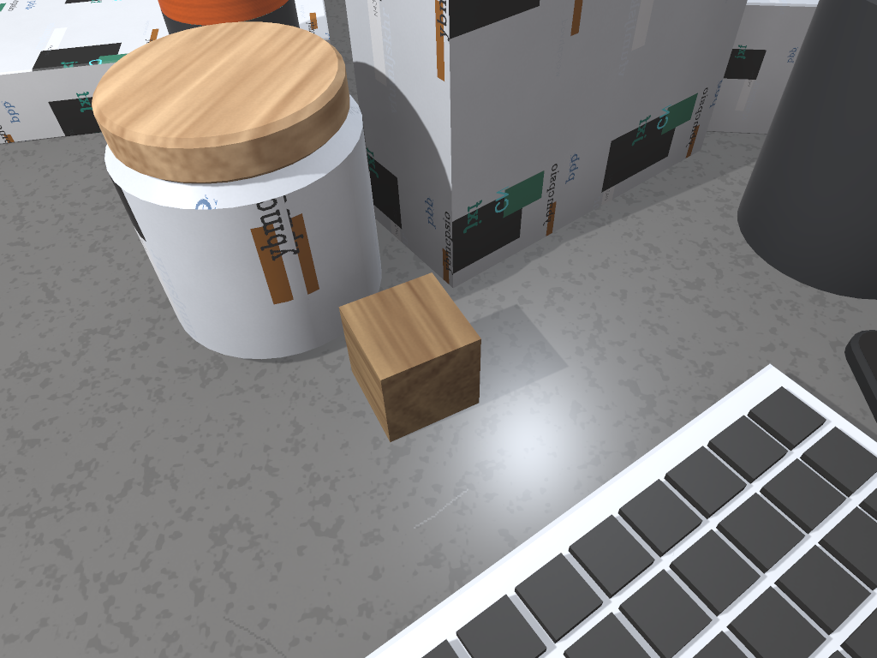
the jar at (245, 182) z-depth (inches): 7.4
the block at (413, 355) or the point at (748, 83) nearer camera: block at (413, 355)
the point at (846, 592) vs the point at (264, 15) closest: point at (846, 592)
